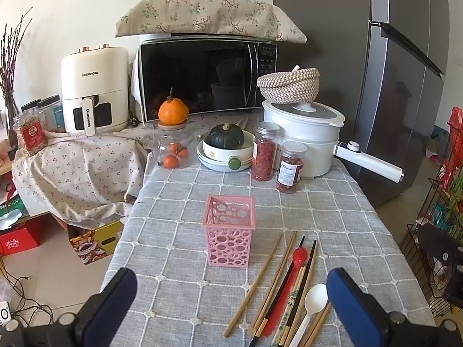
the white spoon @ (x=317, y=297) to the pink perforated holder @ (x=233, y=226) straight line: 17.6 cm
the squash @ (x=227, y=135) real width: 10.1 cm
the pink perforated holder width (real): 6.8 cm
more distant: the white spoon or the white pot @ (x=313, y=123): the white pot
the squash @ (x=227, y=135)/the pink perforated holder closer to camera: the pink perforated holder
